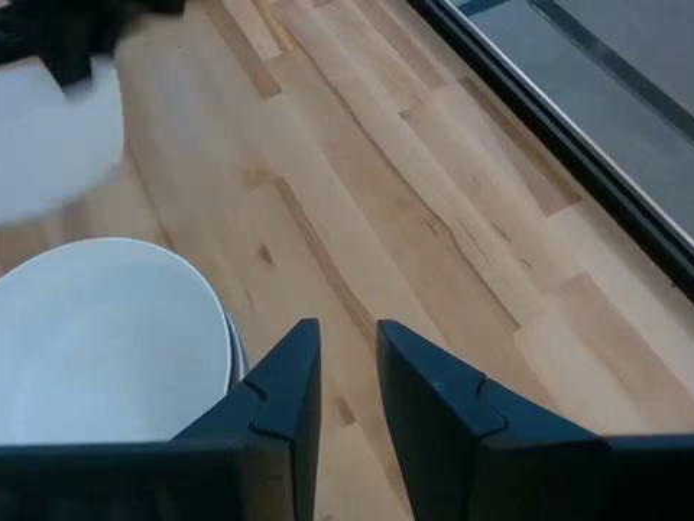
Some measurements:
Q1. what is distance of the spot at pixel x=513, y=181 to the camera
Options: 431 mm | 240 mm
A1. 431 mm

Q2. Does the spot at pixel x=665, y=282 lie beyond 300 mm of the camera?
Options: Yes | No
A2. Yes

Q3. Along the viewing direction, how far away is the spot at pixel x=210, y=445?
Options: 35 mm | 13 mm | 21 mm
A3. 35 mm

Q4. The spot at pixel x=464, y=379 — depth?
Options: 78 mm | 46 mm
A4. 78 mm

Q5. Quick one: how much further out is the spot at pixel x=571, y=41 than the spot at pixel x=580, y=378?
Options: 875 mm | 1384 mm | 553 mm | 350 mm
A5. 1384 mm

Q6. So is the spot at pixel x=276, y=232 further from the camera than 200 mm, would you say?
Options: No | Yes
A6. Yes

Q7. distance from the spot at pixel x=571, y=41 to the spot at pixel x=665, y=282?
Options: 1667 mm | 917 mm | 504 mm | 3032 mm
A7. 1667 mm

